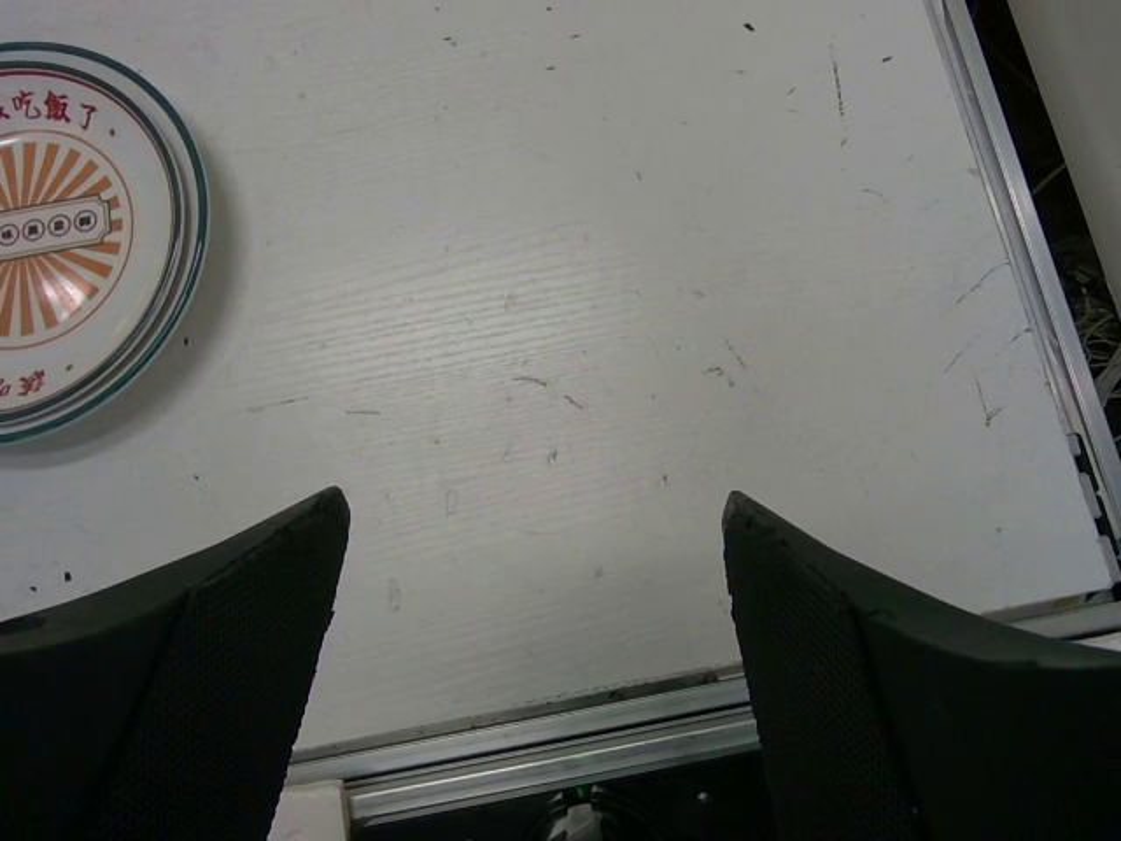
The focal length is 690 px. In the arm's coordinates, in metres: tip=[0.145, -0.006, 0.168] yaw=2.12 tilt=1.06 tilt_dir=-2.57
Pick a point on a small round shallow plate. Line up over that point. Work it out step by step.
Small round shallow plate: pixel (102, 179)
Spot straight below the gripper: (566, 528)
Gap right in the picture ≈ -0.225 m
Gap up in the picture ≈ 0.166 m
Picture right, in the arm's axes = (cos(yaw), sin(yaw)) = (cos(2.12), sin(2.12)) = (-0.522, 0.853)
Picture up, in the arm's axes = (-sin(yaw), cos(yaw)) = (-0.853, -0.522)
Move = gap right * picture right + gap up * picture up = -0.225 * (-0.522, 0.853) + 0.166 * (-0.853, -0.522) = (-0.024, -0.279) m
Target = tip + move = (0.145, -0.006) + (-0.024, -0.279) = (0.121, -0.285) m
Distance to move = sqrt((-0.024)^2 + (-0.279)^2) = 0.280 m
Lined up before moving (within 0.02 m)? 0.280 >= 0.02, so no
